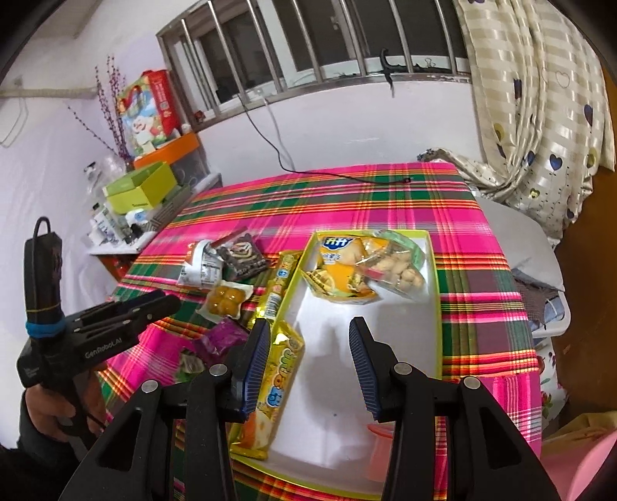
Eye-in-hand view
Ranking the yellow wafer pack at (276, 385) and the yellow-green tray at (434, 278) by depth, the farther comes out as the yellow-green tray.
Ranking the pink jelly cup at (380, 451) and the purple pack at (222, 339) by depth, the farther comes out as the purple pack.
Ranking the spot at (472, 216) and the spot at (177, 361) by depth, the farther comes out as the spot at (472, 216).
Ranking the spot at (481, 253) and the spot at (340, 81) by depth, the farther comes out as the spot at (340, 81).
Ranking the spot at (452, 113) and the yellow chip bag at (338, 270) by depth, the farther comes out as the spot at (452, 113).
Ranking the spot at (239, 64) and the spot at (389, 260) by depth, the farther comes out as the spot at (239, 64).
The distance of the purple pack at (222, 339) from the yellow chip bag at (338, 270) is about 6 inches.
